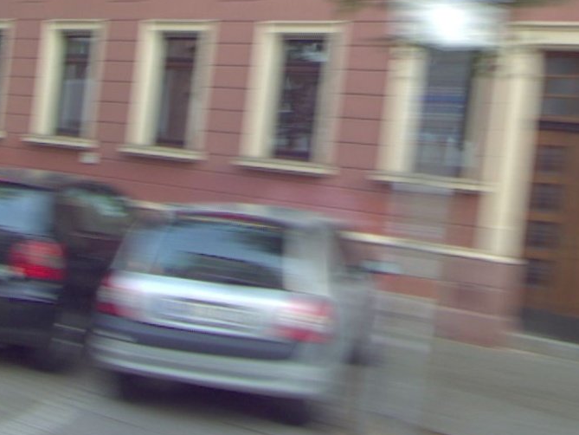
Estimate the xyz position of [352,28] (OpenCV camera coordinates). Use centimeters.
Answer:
(83, -239, 1121)

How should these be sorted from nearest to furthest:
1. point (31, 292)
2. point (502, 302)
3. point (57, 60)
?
point (31, 292), point (502, 302), point (57, 60)

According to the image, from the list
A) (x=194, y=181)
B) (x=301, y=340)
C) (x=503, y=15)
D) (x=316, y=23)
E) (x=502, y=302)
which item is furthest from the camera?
(x=194, y=181)

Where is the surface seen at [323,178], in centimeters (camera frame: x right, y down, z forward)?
(44, -50, 1133)

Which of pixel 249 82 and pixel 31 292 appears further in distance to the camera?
pixel 249 82

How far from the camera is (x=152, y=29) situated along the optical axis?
1305 cm

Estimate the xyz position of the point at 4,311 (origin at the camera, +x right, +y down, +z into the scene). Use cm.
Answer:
(-204, 65, 615)

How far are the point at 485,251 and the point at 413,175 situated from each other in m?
1.38

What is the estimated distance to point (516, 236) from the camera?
10.2 metres

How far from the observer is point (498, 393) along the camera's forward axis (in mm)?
7744

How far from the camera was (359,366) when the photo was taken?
8209 millimetres

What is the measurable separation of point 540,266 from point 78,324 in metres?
5.72

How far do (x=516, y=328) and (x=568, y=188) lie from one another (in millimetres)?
1709

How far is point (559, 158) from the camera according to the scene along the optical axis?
1003cm

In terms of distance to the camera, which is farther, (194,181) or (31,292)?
(194,181)

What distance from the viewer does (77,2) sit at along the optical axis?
45.5 feet

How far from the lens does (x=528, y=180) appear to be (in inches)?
402

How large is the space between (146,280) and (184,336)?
1.68 feet

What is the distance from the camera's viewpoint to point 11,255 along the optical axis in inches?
245

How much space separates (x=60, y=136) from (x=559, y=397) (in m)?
9.41

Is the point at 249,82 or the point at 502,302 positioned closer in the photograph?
the point at 502,302

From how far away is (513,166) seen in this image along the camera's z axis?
33.1ft

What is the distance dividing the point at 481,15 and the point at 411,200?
630 centimetres
